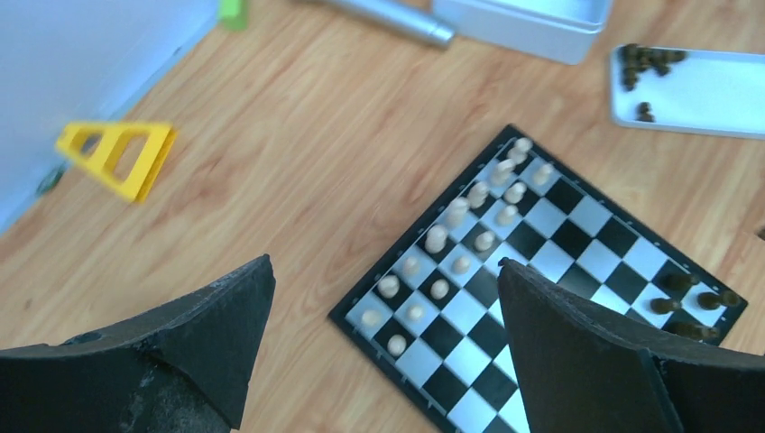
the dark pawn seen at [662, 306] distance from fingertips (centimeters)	33
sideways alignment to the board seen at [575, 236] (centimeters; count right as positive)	19
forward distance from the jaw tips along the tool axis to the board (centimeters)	15
